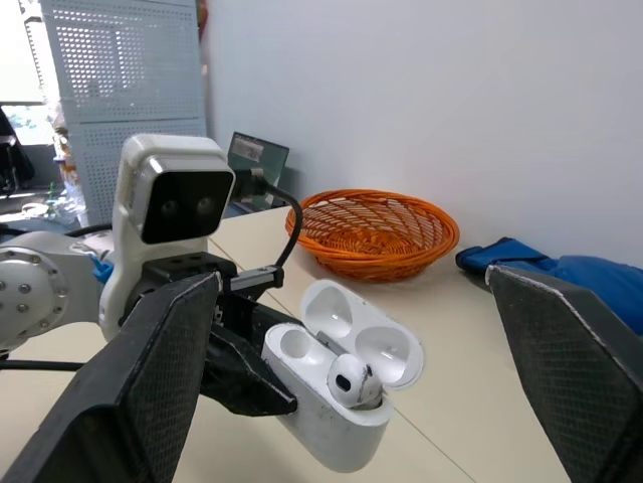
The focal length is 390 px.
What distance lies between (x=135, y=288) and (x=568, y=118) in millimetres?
591

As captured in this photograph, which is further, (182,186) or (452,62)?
(452,62)

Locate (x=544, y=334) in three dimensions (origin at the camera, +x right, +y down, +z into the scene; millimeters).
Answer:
(45, 19, 78)

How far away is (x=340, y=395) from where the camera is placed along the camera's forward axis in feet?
0.422

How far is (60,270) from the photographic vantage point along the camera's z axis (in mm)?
240

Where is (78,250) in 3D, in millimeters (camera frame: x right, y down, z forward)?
(-153, 6, 246)

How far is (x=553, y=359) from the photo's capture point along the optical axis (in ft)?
0.246

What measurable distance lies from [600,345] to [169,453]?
0.248 feet

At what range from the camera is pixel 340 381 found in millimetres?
130

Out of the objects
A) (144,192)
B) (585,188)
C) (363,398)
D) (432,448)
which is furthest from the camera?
(585,188)

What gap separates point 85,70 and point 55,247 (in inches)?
46.32

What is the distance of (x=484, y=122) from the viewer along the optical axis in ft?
2.086

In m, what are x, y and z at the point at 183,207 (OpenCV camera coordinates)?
(-0.067, -0.016, 0.190)

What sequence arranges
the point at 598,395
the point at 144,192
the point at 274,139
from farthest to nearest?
the point at 274,139 → the point at 144,192 → the point at 598,395

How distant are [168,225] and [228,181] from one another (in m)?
0.036

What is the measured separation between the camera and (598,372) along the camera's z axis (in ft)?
0.208

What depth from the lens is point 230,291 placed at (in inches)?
8.26

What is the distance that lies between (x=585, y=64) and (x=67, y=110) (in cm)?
129.7

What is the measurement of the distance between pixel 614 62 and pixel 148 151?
578 millimetres

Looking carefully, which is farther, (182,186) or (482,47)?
(482,47)

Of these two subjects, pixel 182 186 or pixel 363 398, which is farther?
pixel 182 186

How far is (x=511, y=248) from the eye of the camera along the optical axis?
1.958 feet

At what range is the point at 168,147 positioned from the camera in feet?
0.604
